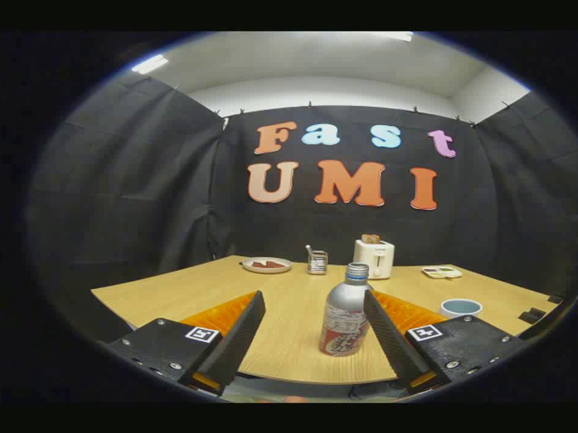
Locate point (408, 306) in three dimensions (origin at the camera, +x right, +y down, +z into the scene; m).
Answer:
(0.072, 0.063, 0.093)

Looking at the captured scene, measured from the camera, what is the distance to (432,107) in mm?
821

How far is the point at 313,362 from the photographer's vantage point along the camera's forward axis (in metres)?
0.193

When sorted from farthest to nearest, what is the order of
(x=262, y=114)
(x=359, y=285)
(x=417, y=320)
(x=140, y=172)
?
(x=262, y=114) > (x=140, y=172) > (x=359, y=285) > (x=417, y=320)

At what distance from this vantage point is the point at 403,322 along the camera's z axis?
78mm

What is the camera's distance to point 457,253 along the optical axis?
0.651m

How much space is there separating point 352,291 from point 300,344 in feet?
0.499

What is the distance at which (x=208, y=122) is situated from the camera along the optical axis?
92.7 centimetres

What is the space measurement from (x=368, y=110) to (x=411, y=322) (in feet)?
3.297

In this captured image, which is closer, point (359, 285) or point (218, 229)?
point (359, 285)

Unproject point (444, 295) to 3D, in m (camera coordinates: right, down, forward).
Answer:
(0.409, 0.238, 0.367)

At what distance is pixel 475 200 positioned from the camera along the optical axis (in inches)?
24.58

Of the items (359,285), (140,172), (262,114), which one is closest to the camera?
(359,285)

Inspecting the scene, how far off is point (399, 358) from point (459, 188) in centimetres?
96.7

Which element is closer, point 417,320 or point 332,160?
point 417,320

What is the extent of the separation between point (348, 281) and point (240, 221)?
81.1 cm

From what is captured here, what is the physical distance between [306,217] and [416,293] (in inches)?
22.40

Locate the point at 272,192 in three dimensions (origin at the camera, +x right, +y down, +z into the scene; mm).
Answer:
(-76, -128, 906)

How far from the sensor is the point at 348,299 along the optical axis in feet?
0.634

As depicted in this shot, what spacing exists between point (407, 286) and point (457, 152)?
2.543 feet

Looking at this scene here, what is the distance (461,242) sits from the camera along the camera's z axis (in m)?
0.646

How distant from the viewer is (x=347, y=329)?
0.189 metres
